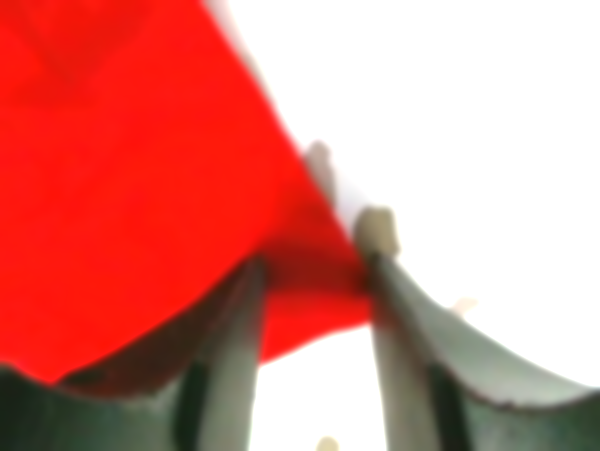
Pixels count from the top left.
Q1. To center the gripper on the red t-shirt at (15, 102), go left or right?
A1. Left

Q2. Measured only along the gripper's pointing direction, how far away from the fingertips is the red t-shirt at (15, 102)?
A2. Around 1.2 cm

